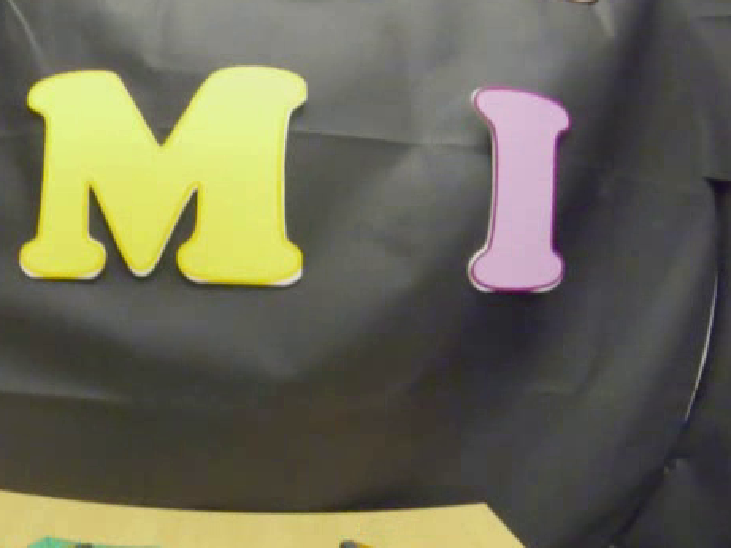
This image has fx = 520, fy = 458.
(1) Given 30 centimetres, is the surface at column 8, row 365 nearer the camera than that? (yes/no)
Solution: no
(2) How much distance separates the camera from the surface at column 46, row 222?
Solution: 53.9 centimetres
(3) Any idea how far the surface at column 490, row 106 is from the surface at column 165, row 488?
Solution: 74.3 centimetres
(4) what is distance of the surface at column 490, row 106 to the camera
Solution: 67.2 centimetres
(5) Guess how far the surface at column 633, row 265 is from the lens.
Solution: 72.8 centimetres
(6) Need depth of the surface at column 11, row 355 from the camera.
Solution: 51.4 centimetres
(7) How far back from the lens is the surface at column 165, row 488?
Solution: 58.4 centimetres
